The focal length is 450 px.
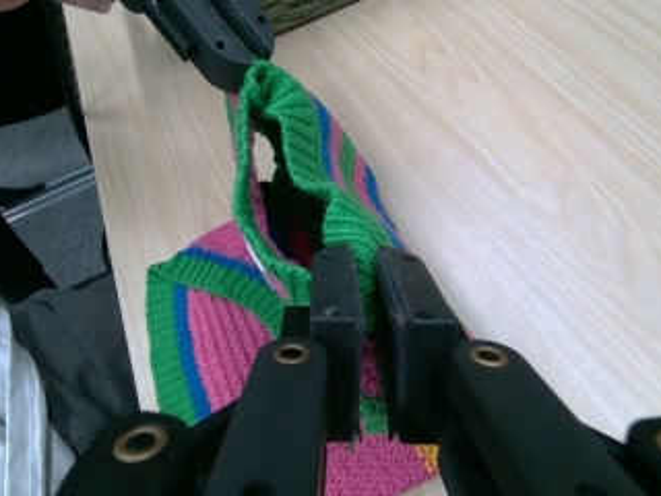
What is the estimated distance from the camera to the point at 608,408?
18.5 centimetres

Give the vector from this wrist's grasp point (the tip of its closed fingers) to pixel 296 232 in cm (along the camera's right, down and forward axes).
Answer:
(-1.6, -1.1, 2.7)

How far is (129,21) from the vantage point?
41.0cm

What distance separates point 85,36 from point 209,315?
0.336 m

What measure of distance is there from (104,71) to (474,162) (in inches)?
12.41

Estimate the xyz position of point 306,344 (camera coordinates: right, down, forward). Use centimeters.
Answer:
(-0.4, 1.5, 7.1)

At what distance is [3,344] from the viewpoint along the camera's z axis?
0.334 m

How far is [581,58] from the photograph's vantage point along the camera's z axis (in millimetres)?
287

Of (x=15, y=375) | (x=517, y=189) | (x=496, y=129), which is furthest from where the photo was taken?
(x=15, y=375)

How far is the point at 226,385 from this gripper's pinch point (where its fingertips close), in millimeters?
131

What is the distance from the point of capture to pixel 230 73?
0.154 m

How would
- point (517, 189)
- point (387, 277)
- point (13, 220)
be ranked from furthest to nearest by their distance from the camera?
point (13, 220)
point (517, 189)
point (387, 277)

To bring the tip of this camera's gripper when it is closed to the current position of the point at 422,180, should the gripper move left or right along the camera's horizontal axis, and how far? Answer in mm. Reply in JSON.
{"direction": "right", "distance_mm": 47}

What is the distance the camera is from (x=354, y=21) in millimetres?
349

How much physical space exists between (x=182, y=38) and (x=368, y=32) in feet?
0.731

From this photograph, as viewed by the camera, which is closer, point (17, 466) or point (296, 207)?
point (296, 207)

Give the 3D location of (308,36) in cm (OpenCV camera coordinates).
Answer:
(-1.7, -16.6, 34.9)

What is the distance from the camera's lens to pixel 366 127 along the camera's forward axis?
28.8 centimetres

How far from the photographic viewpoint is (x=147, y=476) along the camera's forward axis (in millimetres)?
49

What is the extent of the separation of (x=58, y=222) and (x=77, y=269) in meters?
0.187

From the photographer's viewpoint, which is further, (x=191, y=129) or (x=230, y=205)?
(x=191, y=129)

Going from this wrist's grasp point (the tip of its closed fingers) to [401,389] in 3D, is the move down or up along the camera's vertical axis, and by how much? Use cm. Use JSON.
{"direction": "down", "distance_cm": 1.7}

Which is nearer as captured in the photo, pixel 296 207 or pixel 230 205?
pixel 296 207

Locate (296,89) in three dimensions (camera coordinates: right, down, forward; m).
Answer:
(-0.011, -0.052, 0.148)

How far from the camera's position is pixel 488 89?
287 millimetres

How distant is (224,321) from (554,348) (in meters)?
0.159
